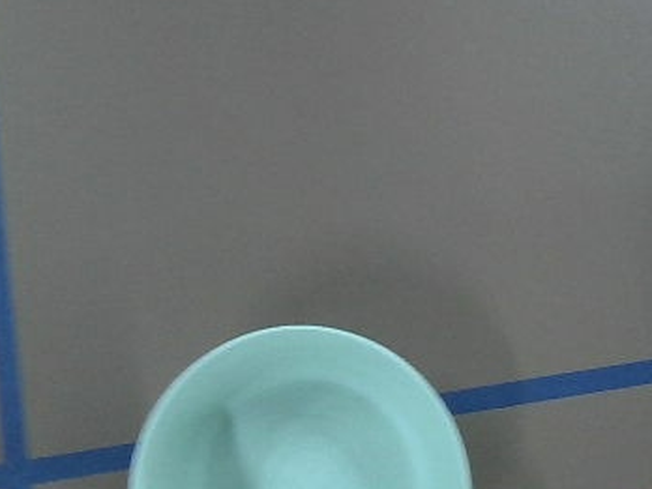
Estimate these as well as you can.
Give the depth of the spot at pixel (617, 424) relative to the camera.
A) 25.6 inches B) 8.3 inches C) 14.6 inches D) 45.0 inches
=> C
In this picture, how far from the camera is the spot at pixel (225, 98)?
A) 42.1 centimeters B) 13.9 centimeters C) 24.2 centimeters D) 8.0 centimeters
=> A
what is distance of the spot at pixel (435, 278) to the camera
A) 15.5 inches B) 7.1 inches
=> A
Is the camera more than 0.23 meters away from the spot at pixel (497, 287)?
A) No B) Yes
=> B
